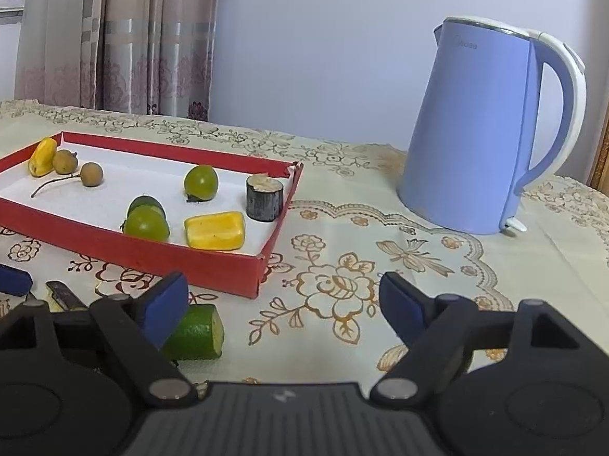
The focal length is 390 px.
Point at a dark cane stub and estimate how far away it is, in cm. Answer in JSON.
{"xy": [264, 197], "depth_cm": 35.3}
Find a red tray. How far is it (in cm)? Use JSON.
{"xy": [129, 252], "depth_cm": 26.3}
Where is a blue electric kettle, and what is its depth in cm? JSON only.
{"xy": [488, 130], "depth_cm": 36.4}
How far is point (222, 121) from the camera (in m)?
1.421
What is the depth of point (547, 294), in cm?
28.7
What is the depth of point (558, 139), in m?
0.326
